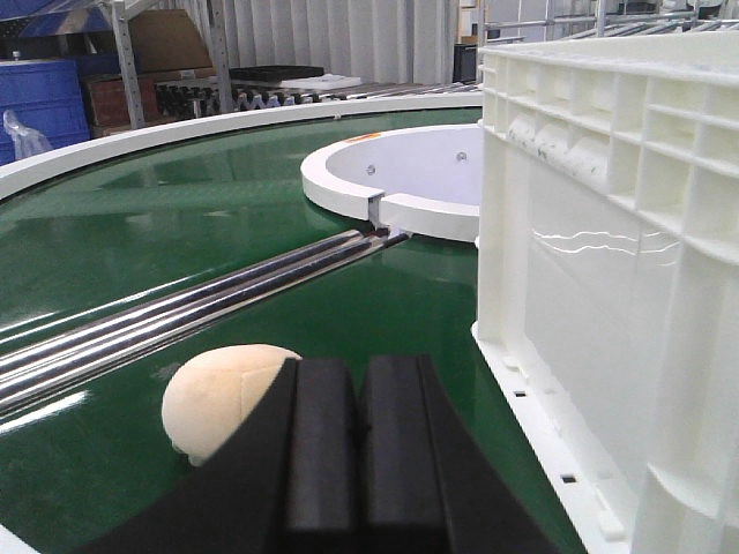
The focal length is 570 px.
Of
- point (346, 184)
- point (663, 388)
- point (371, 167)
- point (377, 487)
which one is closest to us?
point (377, 487)

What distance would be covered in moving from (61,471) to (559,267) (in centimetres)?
31.9

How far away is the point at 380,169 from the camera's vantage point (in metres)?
1.094

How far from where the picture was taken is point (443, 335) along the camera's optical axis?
46.8cm

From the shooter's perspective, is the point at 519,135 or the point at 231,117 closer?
the point at 519,135

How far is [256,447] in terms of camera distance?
0.086m

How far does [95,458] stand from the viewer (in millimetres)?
357

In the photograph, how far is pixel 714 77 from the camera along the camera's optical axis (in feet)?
0.578

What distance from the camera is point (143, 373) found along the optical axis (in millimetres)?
444

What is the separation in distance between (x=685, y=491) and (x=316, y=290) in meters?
0.389

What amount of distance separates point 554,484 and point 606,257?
132 mm

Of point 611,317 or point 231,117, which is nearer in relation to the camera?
point 611,317

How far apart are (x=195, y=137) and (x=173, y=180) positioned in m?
0.427

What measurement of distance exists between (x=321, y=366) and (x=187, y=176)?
99.8 cm

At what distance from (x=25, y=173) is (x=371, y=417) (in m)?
1.094

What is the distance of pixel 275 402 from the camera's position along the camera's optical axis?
9.8cm

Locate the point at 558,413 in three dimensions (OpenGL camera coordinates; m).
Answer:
(0.121, -0.098, -0.346)

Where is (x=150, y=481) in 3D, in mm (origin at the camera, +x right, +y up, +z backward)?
(-120, -134, -334)

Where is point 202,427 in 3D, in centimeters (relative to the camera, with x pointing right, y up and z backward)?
(-8.4, -9.5, -31.2)

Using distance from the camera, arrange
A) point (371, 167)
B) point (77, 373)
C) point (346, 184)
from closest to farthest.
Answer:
point (77, 373), point (346, 184), point (371, 167)

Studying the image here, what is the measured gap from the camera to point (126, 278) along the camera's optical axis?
2.020 feet

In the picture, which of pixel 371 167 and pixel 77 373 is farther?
pixel 371 167

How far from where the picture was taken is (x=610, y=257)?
0.852 ft
